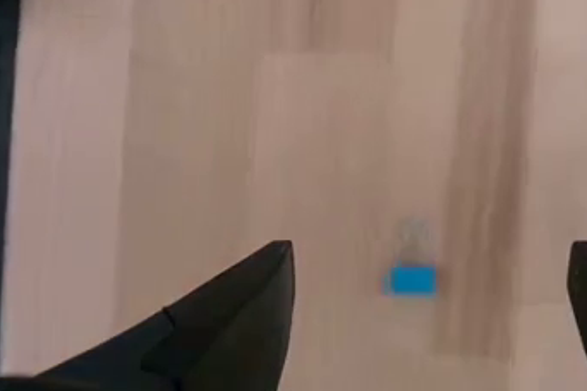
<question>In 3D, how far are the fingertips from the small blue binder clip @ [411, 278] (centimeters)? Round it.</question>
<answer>The fingertips are 8 cm from the small blue binder clip @ [411, 278].</answer>
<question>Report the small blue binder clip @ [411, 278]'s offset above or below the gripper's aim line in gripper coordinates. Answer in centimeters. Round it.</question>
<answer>The TCP, moving up or down in the gripper's own frame to center on the small blue binder clip @ [411, 278], needs to go 5 cm down.</answer>
